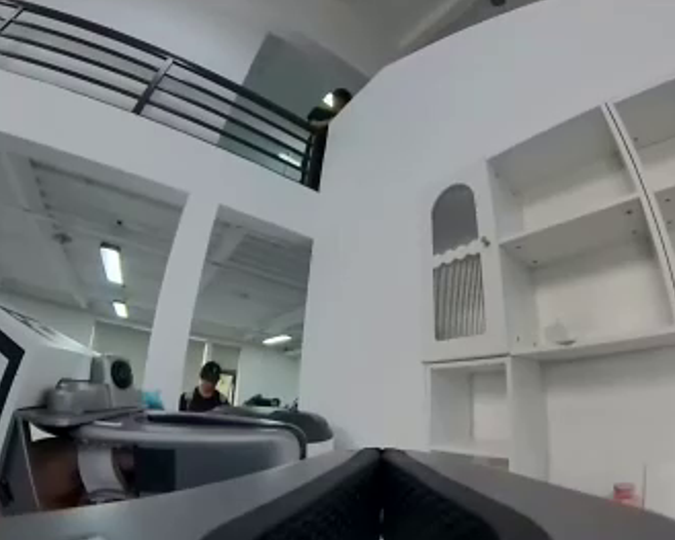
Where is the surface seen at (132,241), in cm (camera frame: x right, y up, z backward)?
(-219.3, 31.9, -308.6)

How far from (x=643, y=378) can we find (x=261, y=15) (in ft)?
14.837

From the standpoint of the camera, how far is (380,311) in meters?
1.565

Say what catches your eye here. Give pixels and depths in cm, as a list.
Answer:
- pack (557, 335): 59.3 cm

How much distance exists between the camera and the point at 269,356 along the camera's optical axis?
251.11 inches

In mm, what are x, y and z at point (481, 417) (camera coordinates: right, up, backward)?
(483, -510, -921)

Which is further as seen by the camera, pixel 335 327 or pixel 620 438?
pixel 335 327

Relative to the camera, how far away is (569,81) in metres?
0.963

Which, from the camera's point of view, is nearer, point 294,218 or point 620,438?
point 620,438

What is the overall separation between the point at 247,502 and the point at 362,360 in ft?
5.169

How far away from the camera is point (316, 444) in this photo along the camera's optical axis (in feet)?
4.021

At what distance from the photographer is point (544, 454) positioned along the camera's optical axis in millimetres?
678

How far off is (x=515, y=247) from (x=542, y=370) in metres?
0.391

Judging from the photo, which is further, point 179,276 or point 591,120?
point 179,276

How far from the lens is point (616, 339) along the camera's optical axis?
1.598ft

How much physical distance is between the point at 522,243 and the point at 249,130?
2793 mm

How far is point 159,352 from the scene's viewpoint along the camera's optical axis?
5.389 feet

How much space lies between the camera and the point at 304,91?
12.423ft
